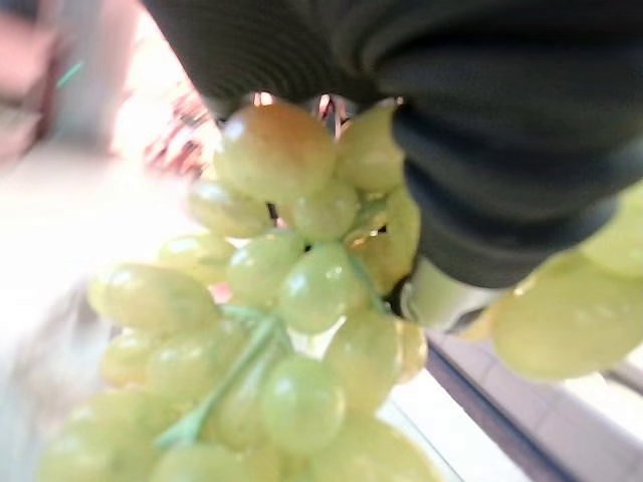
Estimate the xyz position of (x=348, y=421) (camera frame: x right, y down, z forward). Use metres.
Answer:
(0.005, 0.048, 0.091)

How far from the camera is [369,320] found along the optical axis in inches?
3.79

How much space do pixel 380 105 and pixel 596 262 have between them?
8.0 centimetres

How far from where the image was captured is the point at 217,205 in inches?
3.98

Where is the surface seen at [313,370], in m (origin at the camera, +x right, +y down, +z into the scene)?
(-0.005, 0.032, 0.089)

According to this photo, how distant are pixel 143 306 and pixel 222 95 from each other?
61 millimetres

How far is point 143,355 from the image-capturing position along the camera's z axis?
100 mm

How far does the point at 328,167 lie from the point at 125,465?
9.1 centimetres

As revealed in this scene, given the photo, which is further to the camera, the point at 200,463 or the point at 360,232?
the point at 360,232

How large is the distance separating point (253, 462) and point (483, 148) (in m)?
0.092

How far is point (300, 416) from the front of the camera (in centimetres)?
8.2

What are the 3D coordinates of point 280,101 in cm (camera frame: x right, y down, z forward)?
(-1.2, -3.9, 7.8)

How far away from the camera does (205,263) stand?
0.110m

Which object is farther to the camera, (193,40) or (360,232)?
(360,232)

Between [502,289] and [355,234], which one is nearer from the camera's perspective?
[502,289]

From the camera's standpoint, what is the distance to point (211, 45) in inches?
2.42

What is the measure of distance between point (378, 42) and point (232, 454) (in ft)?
0.326

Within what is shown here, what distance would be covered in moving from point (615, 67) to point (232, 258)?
99 mm

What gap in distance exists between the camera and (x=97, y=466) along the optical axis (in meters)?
0.072

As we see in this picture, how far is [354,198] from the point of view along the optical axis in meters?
0.097

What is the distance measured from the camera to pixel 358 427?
0.091 m
